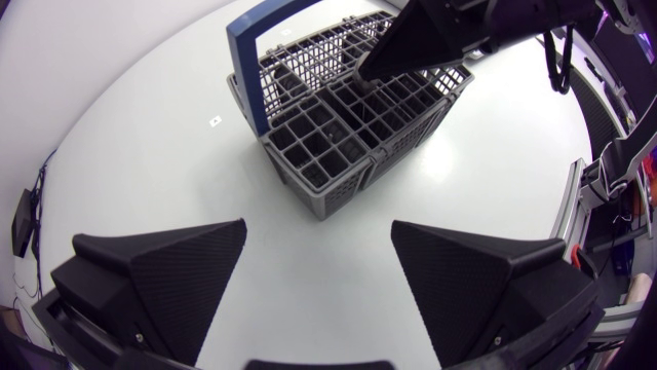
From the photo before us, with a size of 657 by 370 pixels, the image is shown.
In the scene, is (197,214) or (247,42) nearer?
(247,42)

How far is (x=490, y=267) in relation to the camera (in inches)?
1.69

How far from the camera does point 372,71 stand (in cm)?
16.1

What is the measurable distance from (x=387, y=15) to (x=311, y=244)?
29.5 centimetres

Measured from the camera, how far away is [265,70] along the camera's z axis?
20.1 cm

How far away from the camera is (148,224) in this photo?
10.43 inches

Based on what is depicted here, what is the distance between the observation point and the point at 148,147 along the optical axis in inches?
12.41

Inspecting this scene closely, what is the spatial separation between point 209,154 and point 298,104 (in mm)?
189

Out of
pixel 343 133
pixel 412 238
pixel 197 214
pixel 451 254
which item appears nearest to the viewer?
pixel 451 254

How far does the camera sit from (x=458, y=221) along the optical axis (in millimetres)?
256

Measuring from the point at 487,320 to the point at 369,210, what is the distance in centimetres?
23.0

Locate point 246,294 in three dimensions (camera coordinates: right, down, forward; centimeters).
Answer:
(-8.3, 14.7, 23.3)

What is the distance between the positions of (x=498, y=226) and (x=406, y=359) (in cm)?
21.5

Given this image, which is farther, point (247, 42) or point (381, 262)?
point (381, 262)

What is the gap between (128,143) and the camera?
322 millimetres

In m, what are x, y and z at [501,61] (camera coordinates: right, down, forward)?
(0.434, -0.253, 0.383)

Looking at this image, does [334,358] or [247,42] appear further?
[334,358]

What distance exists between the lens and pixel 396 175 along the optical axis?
284 millimetres

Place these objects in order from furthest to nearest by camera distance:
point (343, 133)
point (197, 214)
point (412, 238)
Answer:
point (197, 214) > point (343, 133) > point (412, 238)

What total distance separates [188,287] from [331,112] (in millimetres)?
155

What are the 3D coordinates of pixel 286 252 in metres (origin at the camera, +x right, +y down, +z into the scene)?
(-0.036, 0.097, 0.252)

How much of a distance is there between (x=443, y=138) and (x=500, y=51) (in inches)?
14.98

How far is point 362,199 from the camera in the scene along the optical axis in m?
0.27
